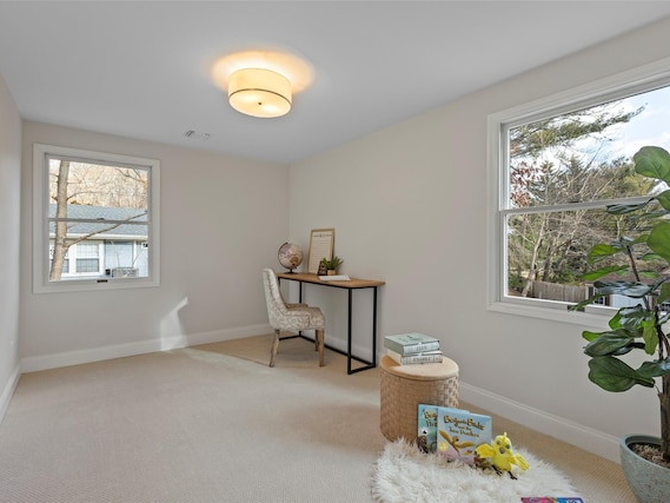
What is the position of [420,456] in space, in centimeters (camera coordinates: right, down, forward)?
(45, 108, 186)

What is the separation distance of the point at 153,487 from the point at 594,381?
207cm

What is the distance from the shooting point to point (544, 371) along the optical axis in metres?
2.22

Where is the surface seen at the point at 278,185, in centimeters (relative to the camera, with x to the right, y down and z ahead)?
(-77, -89, 474)

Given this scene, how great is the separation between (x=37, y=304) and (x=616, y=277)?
4565mm

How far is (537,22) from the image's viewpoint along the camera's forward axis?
1.81 meters

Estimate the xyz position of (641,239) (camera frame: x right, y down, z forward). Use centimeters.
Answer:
(129, -5, 149)

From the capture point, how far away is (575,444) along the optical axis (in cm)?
205

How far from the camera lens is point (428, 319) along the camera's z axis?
9.64ft

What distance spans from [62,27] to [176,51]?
55 centimetres

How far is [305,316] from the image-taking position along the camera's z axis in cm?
331

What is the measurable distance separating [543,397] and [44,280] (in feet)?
13.8

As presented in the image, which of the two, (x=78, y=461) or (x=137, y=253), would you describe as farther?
(x=137, y=253)

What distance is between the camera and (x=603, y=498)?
161 centimetres

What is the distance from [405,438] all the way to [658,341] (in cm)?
128

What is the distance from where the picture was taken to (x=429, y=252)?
115 inches

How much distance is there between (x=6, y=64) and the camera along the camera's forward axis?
220 centimetres

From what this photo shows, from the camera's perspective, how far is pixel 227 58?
2.12 m

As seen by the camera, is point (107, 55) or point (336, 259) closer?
point (107, 55)

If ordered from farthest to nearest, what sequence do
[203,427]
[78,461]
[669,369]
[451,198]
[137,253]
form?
1. [137,253]
2. [451,198]
3. [203,427]
4. [78,461]
5. [669,369]

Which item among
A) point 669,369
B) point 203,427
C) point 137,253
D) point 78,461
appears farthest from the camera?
point 137,253

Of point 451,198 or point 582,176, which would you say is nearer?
point 582,176

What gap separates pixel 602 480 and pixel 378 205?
2.48 metres
